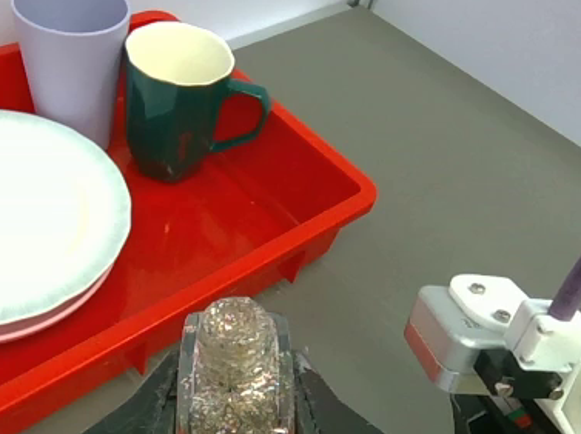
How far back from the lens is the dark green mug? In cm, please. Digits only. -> 47.7
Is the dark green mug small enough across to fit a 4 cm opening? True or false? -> false
